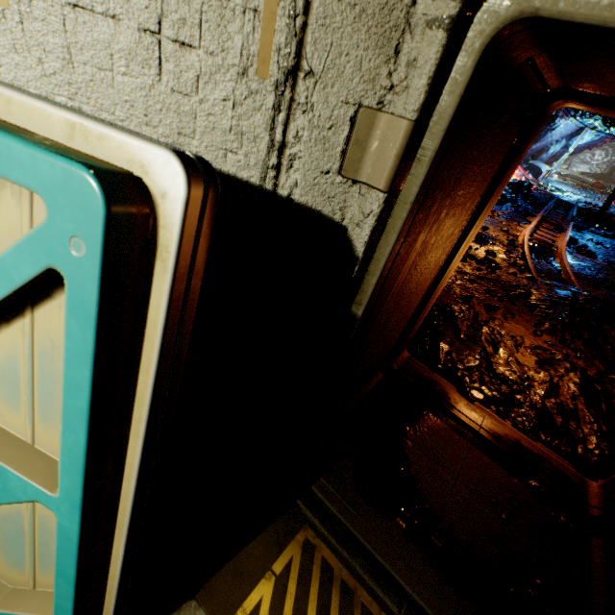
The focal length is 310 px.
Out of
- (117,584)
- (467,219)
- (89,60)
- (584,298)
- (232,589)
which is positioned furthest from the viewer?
(584,298)

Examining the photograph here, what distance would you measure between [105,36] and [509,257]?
7435 millimetres

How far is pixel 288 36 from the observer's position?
2.50 feet

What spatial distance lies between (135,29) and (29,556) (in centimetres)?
177

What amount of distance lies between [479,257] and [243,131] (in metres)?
6.27

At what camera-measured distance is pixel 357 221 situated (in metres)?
1.01

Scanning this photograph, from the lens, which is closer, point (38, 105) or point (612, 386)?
point (38, 105)

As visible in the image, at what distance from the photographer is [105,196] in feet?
1.67

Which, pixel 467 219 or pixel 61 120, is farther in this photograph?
pixel 467 219

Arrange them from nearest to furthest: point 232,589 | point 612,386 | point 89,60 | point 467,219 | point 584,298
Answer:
point 89,60 → point 232,589 → point 467,219 → point 612,386 → point 584,298

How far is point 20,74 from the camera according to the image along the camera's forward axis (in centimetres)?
84

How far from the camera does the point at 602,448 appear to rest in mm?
2830

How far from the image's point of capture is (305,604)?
1.63 meters

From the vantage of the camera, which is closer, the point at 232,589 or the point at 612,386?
the point at 232,589

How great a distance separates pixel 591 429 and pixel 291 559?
3.12m

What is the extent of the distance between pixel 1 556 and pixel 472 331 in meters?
4.28

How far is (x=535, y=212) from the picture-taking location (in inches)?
438

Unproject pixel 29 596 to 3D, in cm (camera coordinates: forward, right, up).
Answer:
(119, -108, -112)

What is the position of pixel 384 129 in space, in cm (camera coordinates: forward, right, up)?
(86, 22, 50)

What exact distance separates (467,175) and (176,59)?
1.33 metres

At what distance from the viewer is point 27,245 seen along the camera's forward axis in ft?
1.93

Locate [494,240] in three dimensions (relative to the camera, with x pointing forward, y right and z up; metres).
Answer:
(7.07, 4.30, 1.54)

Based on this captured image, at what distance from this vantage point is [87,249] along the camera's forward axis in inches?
21.7
